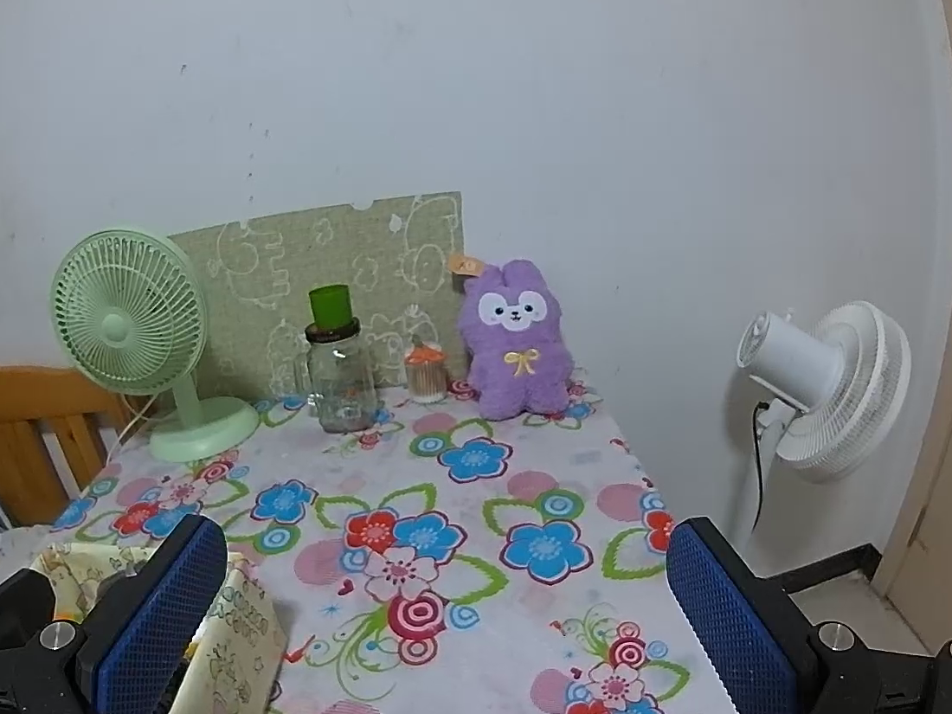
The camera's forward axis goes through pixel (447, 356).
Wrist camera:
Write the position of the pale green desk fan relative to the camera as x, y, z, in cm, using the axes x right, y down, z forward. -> (-36.7, -6.5, 54.1)
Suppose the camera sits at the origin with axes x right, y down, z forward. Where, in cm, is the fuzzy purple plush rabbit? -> (8.4, -6.3, 69.2)
